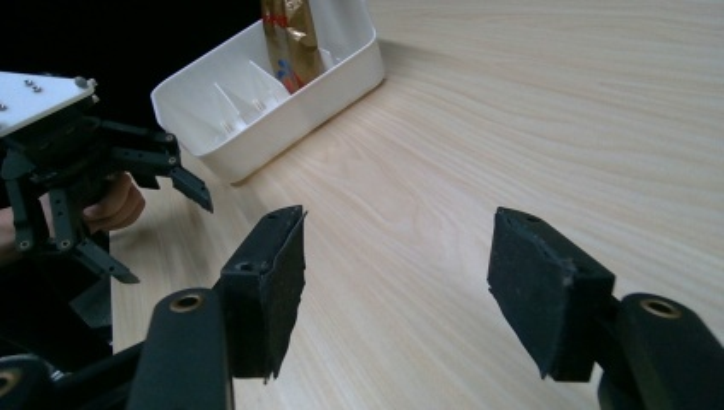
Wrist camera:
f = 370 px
true distance the point at (x=267, y=231) to the point at (x=707, y=216) = 9.0 inches
the point at (x=181, y=74) z distance from camera = 16.8 inches
the point at (x=420, y=120) depth value = 13.5 inches
farther target (the point at (x=417, y=272), the point at (x=267, y=231)) = The point at (x=417, y=272)
depth margin the point at (x=395, y=77) over the point at (x=458, y=245) = 7.0 inches
